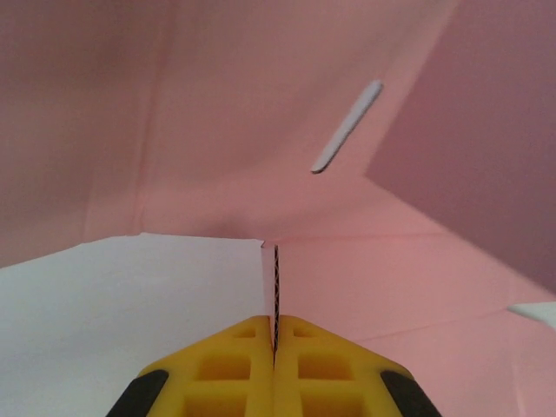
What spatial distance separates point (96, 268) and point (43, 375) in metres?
0.06

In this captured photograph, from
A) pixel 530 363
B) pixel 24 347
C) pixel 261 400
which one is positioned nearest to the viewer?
pixel 261 400

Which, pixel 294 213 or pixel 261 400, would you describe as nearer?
pixel 261 400

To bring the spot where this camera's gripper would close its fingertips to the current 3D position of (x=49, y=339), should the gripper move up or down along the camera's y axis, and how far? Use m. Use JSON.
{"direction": "down", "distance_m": 0.029}

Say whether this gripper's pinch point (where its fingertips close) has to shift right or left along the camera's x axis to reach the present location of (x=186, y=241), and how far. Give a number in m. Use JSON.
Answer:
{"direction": "left", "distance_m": 0.049}

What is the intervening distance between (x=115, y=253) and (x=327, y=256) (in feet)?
0.37

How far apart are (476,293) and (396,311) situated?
5.1 centimetres

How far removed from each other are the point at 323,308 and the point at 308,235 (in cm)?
4.0

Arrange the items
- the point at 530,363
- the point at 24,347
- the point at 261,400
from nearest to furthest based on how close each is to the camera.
the point at 261,400
the point at 24,347
the point at 530,363

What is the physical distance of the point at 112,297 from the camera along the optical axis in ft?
0.56

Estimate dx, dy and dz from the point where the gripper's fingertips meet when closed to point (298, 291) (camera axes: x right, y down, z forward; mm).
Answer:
(11, 10, 88)

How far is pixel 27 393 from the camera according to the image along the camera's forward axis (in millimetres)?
159

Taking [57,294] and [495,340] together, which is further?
[495,340]

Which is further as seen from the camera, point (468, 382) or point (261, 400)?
point (468, 382)

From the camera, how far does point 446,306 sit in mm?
193

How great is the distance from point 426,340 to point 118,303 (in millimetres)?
167

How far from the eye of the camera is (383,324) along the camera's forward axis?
0.19 meters

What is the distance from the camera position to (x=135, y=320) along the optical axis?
0.562 feet

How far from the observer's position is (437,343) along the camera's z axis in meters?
0.19

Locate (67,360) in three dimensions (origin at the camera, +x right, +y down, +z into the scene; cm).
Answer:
(-10.1, 7.4, 16.4)

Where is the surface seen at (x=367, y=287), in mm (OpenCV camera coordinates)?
(51, 44, 188)

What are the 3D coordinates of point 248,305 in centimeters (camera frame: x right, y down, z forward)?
(-1.4, 5.1, 17.9)

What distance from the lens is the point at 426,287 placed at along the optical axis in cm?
19.3

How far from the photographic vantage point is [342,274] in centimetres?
18.8

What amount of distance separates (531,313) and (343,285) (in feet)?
0.38

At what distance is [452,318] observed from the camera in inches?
7.57

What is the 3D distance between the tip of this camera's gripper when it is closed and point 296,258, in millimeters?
94
